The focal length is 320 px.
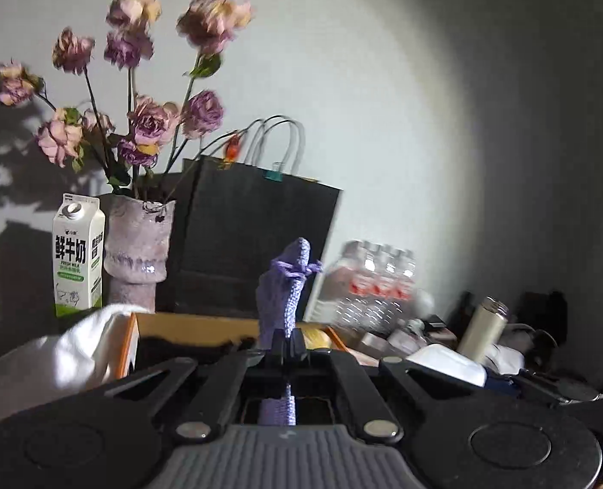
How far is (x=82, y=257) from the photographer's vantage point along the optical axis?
400mm

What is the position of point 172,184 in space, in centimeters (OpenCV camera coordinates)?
(-23.4, -11.1, 54.7)

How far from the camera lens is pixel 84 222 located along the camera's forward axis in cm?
39.0

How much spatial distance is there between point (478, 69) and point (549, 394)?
0.80 m

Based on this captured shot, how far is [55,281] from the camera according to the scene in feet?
1.30

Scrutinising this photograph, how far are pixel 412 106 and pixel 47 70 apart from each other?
0.78m

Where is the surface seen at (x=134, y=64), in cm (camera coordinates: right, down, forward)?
(-19.4, -21.7, 29.9)

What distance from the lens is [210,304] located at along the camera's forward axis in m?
0.54

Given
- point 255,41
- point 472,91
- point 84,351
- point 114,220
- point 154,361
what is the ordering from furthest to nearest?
1. point 472,91
2. point 255,41
3. point 114,220
4. point 154,361
5. point 84,351

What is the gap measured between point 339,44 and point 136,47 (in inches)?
16.81

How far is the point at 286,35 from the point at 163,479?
2.171 feet

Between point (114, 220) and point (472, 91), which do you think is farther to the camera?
point (472, 91)

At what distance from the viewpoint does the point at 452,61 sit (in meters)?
0.63

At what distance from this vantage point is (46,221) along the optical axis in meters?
0.51

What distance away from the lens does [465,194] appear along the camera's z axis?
75.6cm

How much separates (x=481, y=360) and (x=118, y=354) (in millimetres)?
658

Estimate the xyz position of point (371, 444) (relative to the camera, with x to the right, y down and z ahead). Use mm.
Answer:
(14, 40, 54)

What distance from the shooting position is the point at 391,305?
74.7 centimetres

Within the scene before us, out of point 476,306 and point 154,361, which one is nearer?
point 154,361

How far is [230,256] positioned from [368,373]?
0.47 meters

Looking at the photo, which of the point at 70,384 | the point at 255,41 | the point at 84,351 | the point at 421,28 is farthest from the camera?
the point at 421,28

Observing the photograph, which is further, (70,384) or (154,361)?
(154,361)

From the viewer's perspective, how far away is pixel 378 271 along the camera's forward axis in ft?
2.37
